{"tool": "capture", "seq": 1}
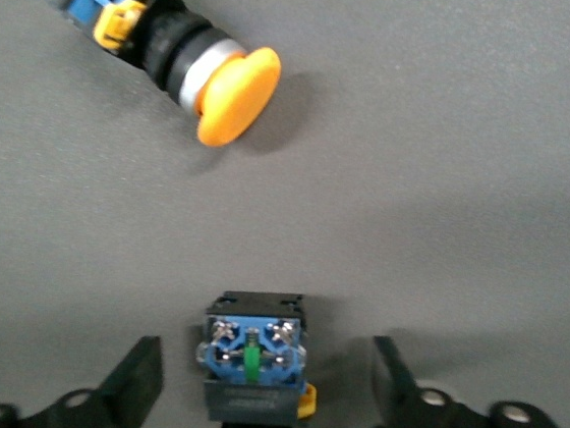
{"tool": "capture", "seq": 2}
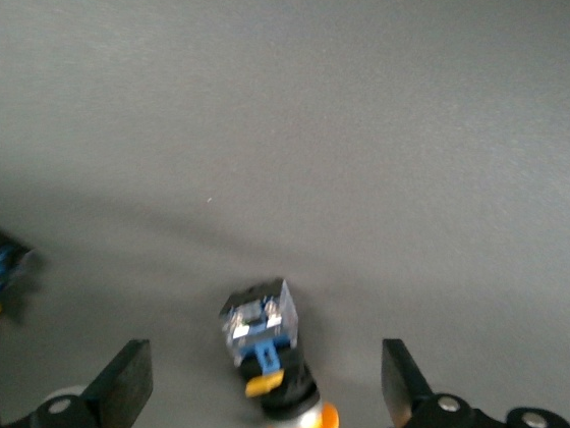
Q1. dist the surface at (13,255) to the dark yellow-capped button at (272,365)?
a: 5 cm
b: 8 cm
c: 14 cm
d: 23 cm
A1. c

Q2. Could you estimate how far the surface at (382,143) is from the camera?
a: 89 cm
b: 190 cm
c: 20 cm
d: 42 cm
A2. c

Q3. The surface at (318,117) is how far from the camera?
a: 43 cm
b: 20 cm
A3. b

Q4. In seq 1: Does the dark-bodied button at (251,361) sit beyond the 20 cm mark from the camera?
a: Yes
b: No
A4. b

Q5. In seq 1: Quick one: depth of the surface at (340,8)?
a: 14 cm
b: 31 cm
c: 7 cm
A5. a

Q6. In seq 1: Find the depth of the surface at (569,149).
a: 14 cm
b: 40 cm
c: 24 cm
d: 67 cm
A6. a

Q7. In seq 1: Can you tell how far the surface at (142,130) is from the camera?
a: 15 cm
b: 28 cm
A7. a

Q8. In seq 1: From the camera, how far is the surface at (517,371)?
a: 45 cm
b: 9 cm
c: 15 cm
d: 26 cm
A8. c

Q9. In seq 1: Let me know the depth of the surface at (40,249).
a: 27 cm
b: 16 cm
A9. b

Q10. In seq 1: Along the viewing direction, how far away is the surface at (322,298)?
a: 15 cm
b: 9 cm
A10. a

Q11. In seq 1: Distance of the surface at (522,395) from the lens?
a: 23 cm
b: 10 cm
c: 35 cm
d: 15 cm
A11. d

